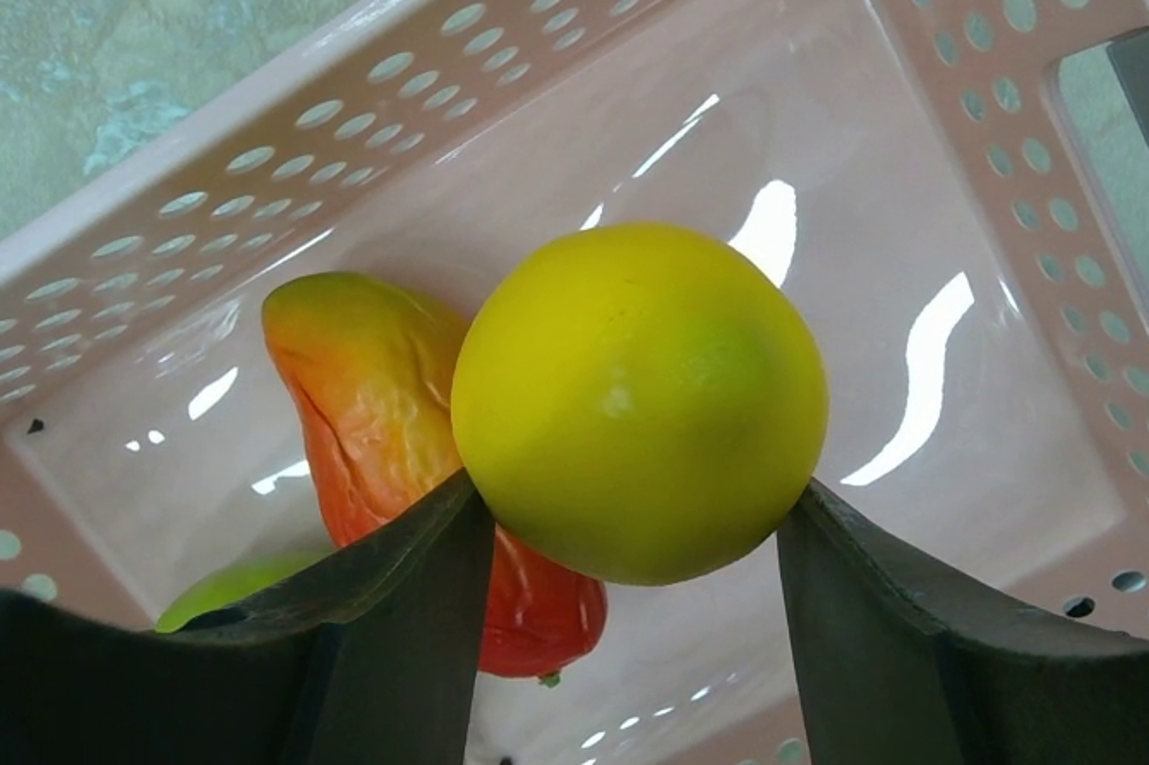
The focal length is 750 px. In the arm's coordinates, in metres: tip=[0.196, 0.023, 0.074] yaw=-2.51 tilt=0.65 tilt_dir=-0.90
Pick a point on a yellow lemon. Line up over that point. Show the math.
Yellow lemon: pixel (640, 397)
Spot straight below the gripper: (640, 495)
Error right in the picture ≈ 0.001 m
Error up in the picture ≈ 0.027 m
Picture right, in the arm's axes = (cos(yaw), sin(yaw)) = (cos(-2.51), sin(-2.51)) = (-0.807, -0.590)
Picture up, in the arm's axes = (-sin(yaw), cos(yaw)) = (0.590, -0.807)
Move = error right × picture right + error up × picture up = 0.001 × (-0.807, -0.590) + 0.027 × (0.590, -0.807) = (0.015, -0.022) m
New position = tip + move = (0.196, 0.023) + (0.015, -0.022) = (0.211, 0.001) m
Length of the move = √(0.015² + (-0.022)²) = 0.027 m
Lined up before the move (within 0.02 m)? 0.027 ≥ 0.02, so no
